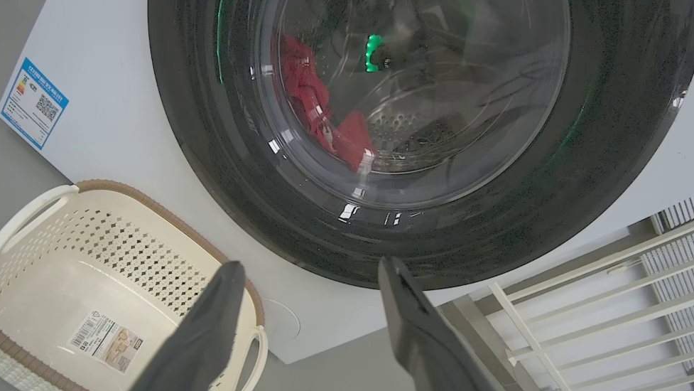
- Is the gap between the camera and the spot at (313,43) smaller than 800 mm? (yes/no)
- yes
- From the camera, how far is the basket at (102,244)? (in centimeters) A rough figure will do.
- The camera sees the basket at (102,244) at a depth of 42 cm.
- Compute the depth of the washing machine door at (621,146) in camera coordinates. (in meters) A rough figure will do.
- The depth of the washing machine door at (621,146) is 0.31 m.
